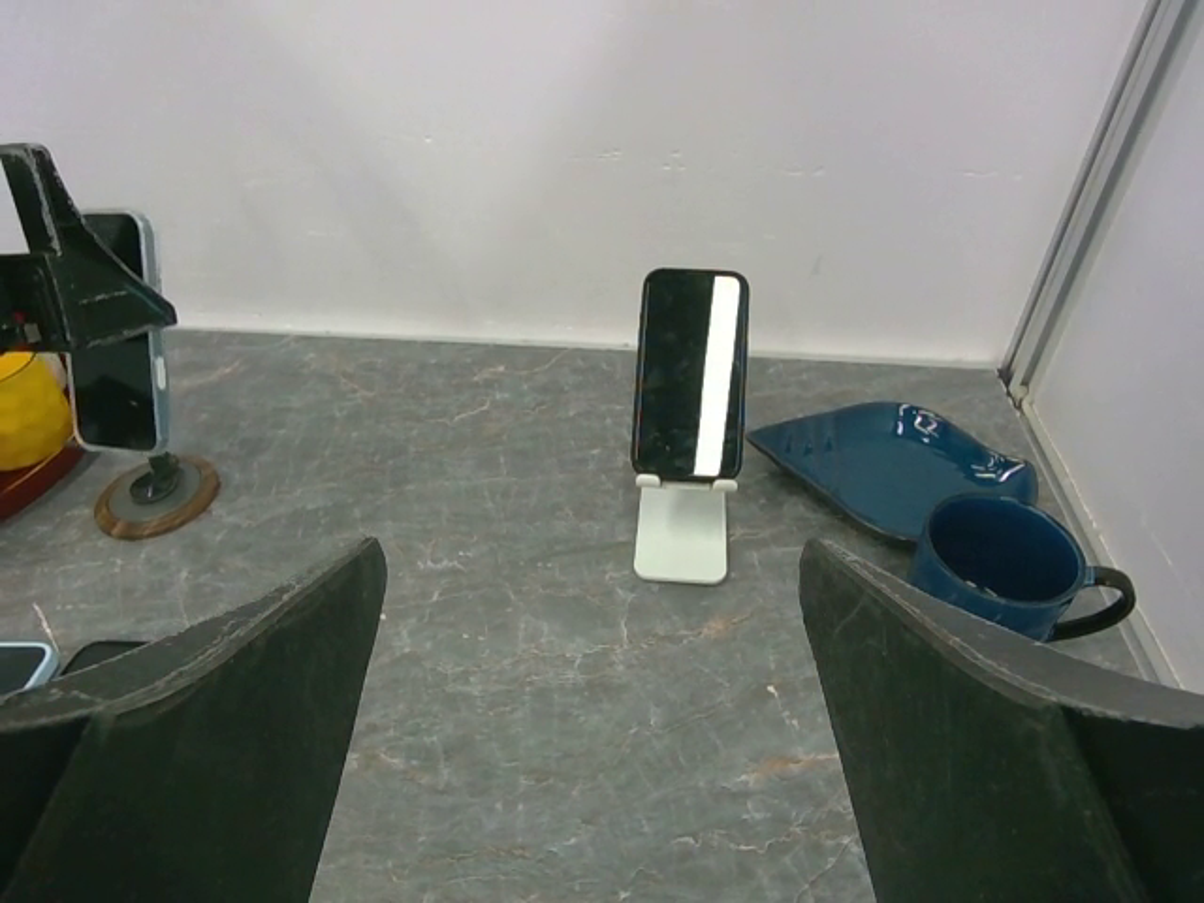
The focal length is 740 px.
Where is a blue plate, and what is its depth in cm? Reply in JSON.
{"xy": [888, 459], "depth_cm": 58.9}
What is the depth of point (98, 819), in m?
0.066
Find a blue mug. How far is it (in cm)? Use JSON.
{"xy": [992, 555], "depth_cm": 47.9}
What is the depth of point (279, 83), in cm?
66.4
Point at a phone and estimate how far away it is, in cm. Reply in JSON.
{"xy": [687, 431], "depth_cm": 50.0}
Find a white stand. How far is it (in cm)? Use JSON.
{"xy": [683, 516], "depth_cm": 56.2}
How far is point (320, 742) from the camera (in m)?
0.116
